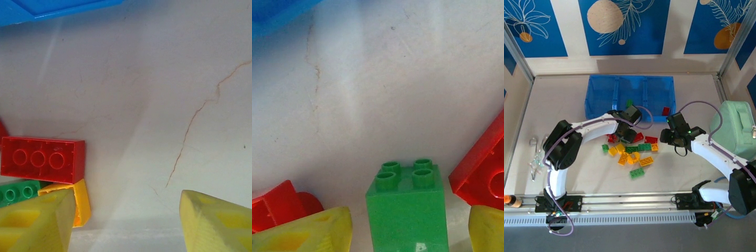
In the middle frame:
Relative to where the jaws point in the wrist view, the upright green brick at 406,211 is 0.9 cm up.
The distance between the camera and the upright green brick at 406,211 comes out to 8.4 cm.
Measured left/right from the fingertips, the upright green brick at 406,211 sits 0.1 cm left.
